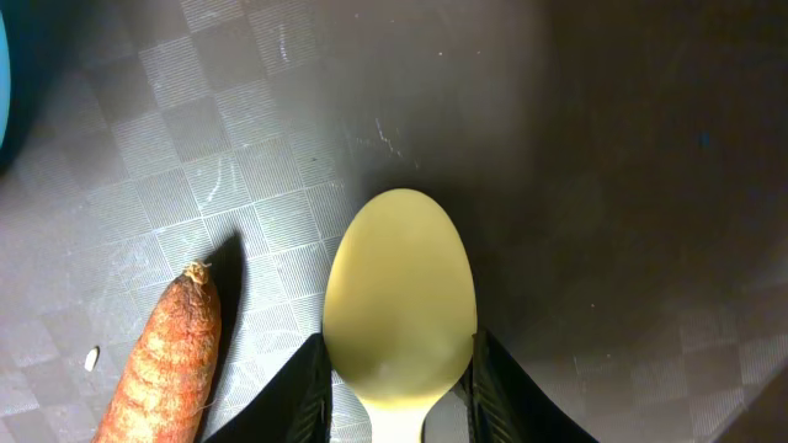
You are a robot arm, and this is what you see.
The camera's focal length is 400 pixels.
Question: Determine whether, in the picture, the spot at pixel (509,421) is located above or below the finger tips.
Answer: below

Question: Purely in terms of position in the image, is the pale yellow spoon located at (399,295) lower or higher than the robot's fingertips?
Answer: higher

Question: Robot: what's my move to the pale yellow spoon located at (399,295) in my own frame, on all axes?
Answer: right by 0.1 inches / up by 0.8 inches / back by 0.1 inches

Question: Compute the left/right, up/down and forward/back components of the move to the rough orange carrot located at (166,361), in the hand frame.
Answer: left by 1.8 inches / up by 0.5 inches / back by 0.4 inches

